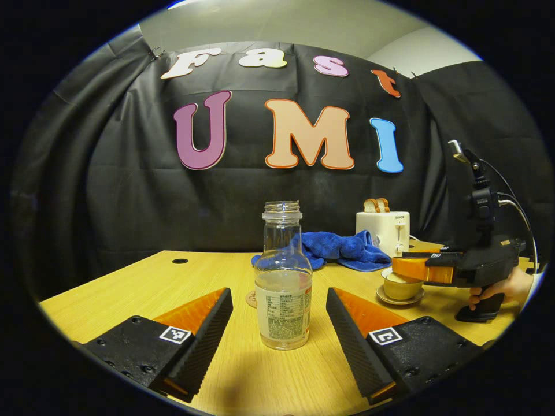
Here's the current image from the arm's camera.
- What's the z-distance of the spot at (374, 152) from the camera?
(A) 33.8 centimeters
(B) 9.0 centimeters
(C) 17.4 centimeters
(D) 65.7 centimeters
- D
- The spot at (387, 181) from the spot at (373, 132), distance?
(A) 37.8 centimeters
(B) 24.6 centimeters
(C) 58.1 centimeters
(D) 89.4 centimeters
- B
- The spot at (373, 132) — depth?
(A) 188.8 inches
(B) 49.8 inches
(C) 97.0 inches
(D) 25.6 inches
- D
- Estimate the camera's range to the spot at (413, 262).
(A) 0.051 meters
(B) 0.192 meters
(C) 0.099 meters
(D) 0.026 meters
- B
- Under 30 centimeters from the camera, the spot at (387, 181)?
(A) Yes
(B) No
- B
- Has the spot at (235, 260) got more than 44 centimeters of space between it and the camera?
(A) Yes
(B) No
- A
